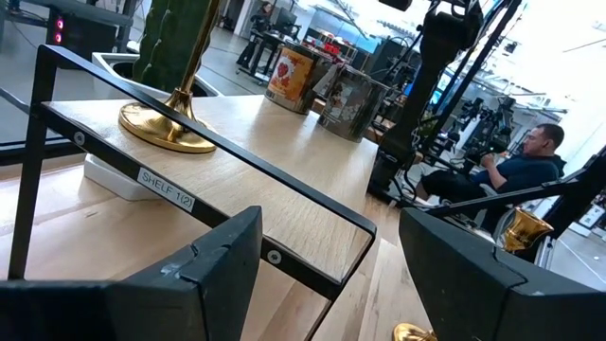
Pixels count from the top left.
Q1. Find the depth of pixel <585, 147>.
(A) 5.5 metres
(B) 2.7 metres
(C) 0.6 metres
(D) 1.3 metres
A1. (B)

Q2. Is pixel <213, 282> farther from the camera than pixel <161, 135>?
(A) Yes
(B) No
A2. (B)

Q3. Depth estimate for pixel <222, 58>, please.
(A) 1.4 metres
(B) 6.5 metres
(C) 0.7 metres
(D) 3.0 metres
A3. (D)

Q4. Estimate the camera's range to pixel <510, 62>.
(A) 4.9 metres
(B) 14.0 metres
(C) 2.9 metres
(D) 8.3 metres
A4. (C)

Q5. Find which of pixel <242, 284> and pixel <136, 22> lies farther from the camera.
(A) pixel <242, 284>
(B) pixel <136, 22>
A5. (B)

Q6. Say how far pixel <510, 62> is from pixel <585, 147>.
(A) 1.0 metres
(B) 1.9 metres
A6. (A)

